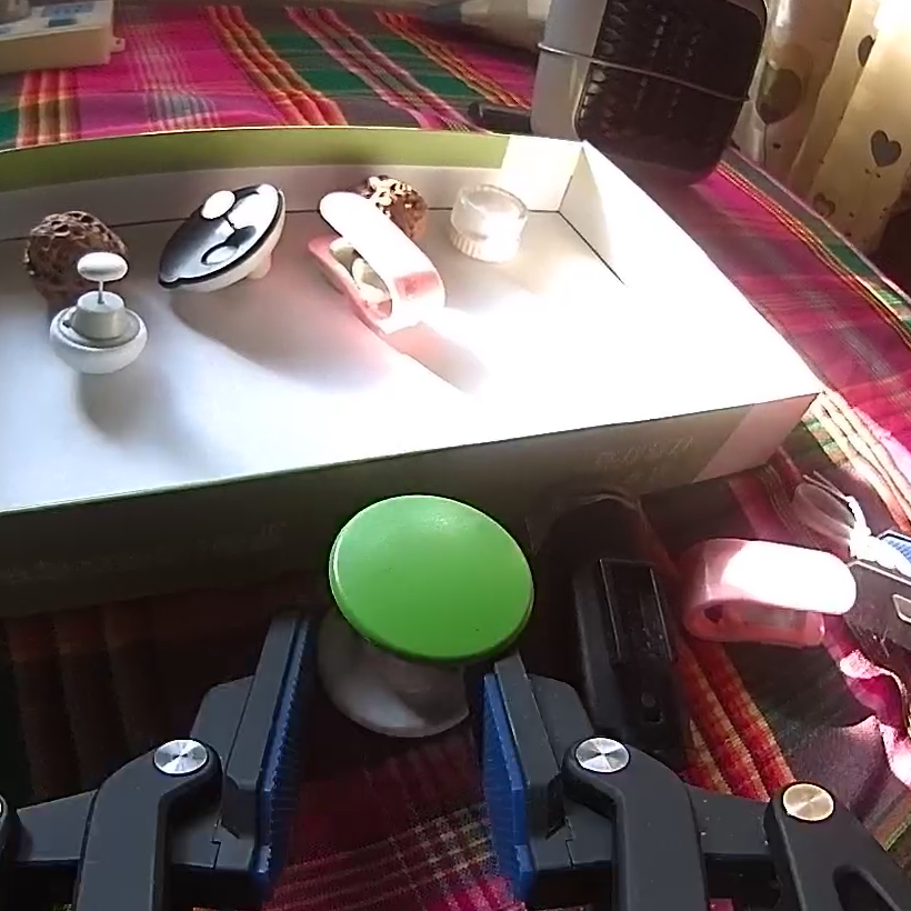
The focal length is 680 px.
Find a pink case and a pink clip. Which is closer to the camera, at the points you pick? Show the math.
Pink case: pixel (749, 590), depth ≈ 14.1 cm
Pink clip: pixel (372, 259), depth ≈ 19.0 cm
Compare the depths: 14.1 < 19.0
Answer: pink case
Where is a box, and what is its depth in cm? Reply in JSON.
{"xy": [588, 364], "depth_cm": 21.3}
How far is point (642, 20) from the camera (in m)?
0.259
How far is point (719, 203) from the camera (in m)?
0.348
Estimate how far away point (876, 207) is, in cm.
72.8
